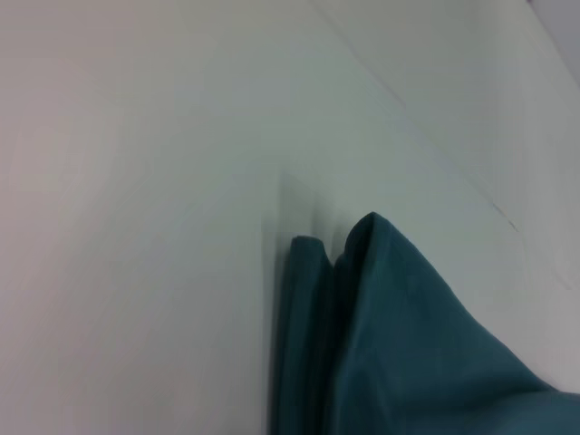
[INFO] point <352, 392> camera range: 22.1 centimetres
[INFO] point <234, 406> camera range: 18.5 centimetres
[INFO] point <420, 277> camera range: 26.8 centimetres
